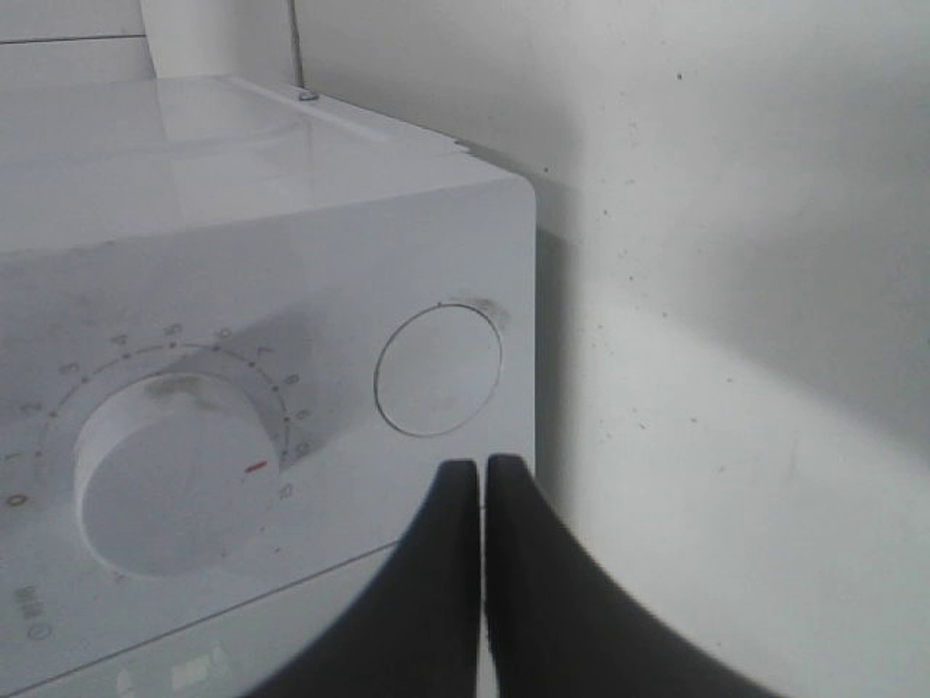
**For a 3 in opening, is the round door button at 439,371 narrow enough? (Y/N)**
Y

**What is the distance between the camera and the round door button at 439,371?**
Around 6.9 in

